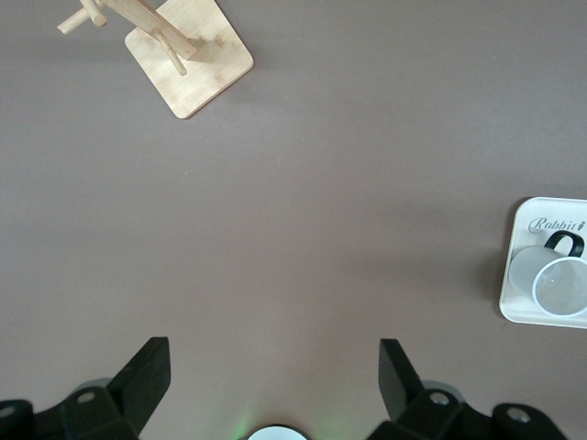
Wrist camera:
Q: So is the spot at 494,242 further from the camera than 10 in, would you say? Write 1 for yes and 0 for no.
A: 1
Q: Depth to the spot at 304,145, please. In inches, please.
A: 23.6
Q: Judge whether the spot at 261,379 lies more than 58 in away from the camera. Write 1 for yes and 0 for no.
A: 0
Q: What distance separates the spot at 459,218 from the camera? In inches, please.
A: 23.7
